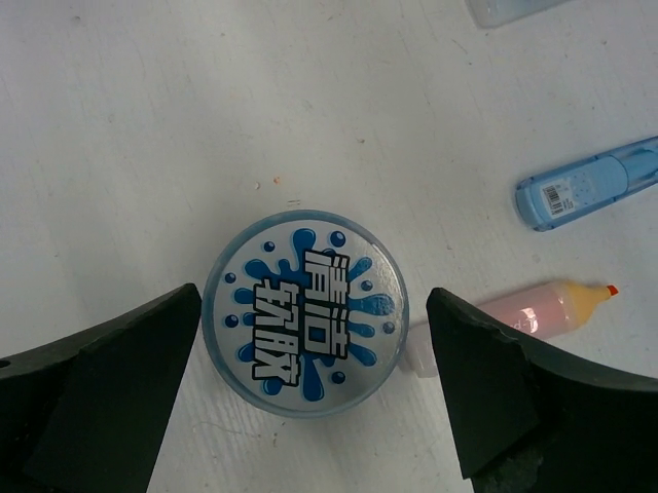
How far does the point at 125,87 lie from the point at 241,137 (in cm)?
6.3

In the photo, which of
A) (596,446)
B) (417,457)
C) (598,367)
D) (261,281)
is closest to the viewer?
(596,446)

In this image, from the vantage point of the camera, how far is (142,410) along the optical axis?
10.5 cm

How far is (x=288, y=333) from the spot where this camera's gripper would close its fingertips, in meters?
0.028

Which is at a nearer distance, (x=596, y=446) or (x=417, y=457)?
(x=596, y=446)

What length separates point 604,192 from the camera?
18.7 centimetres

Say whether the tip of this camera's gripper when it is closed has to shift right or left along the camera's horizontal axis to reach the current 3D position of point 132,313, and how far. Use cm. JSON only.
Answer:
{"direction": "left", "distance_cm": 4.9}

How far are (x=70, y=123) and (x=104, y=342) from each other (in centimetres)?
15.4

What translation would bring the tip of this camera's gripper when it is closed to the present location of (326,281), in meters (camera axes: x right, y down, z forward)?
(0.005, -0.008, -0.025)

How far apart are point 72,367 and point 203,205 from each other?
12.6 cm

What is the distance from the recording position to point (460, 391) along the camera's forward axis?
0.372 ft

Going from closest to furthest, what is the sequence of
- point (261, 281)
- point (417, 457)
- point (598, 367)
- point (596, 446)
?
point (596, 446) < point (598, 367) < point (261, 281) < point (417, 457)

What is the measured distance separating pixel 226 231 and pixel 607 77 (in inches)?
8.21

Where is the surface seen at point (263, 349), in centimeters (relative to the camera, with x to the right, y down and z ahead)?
(-2.0, 2.9, 12.2)

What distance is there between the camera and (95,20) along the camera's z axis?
20.0cm

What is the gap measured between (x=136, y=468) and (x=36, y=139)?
17.2 centimetres

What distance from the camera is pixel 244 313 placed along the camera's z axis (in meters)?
0.123

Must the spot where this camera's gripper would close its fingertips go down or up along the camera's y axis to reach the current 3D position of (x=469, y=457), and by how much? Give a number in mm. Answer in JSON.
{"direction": "down", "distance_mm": 38}

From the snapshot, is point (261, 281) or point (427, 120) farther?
point (427, 120)

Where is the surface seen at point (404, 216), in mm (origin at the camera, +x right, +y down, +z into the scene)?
(37, -18, 196)

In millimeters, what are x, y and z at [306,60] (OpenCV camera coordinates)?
(-11, -97, 201)

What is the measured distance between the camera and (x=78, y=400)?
0.255 feet

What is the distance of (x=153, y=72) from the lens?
19.8cm

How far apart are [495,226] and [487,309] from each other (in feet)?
0.138

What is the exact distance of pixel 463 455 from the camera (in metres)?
0.111

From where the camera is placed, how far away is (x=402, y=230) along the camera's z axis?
19.6 cm

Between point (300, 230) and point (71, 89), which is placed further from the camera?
point (71, 89)
